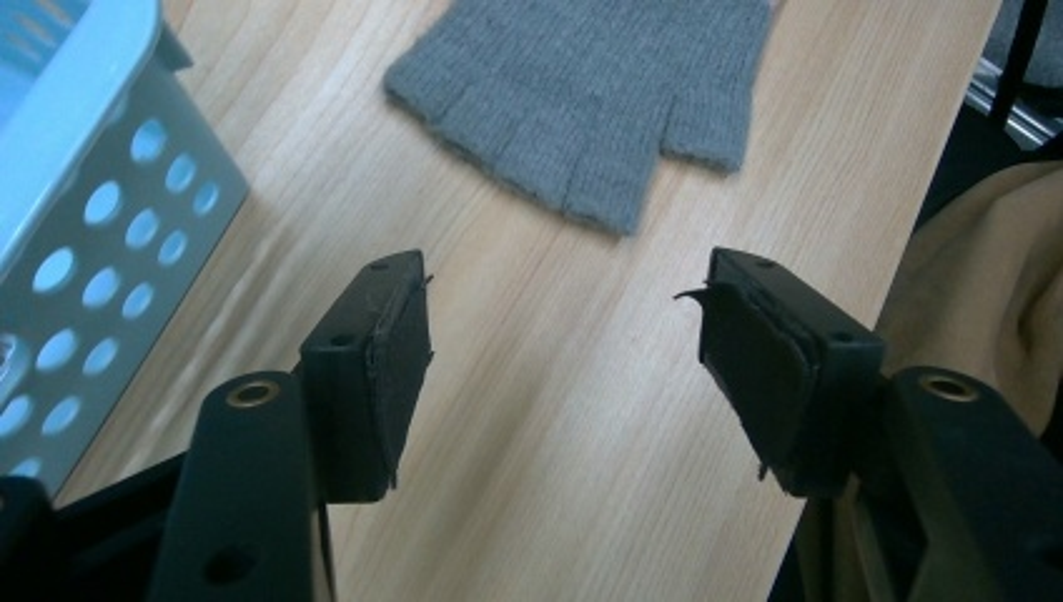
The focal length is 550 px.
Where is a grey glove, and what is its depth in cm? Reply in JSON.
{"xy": [590, 96], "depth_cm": 18.6}
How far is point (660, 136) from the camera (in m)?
0.19
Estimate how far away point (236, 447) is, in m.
0.06
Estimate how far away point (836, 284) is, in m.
0.19
